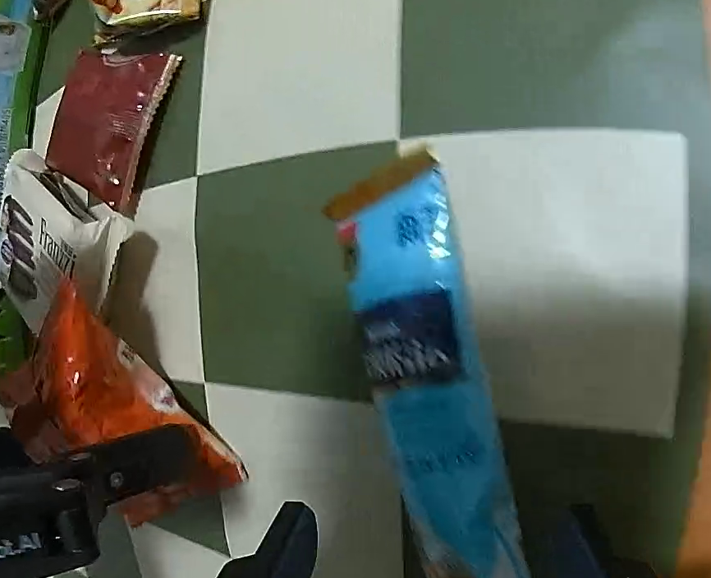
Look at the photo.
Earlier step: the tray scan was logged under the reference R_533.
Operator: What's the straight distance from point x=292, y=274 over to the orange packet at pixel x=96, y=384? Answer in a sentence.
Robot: The direct distance between point x=292, y=274 and the orange packet at pixel x=96, y=384 works out to 77 mm.
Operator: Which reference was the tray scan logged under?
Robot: It was logged under R_533.
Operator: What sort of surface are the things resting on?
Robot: They are on a surface with a green and white checked pattern.
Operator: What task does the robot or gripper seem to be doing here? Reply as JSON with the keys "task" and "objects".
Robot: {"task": "picking up or sorting packets", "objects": "packaged snacks or sachets"}
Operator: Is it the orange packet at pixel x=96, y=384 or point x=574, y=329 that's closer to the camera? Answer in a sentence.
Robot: From the camera's viewpoint, the closer of the orange packet at pixel x=96, y=384 and point x=574, y=329 is point x=574, y=329.
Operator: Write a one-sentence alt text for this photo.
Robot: A wrist-camera view of a blue packet near a gripper's dark fingertips, with several other packets to the left.
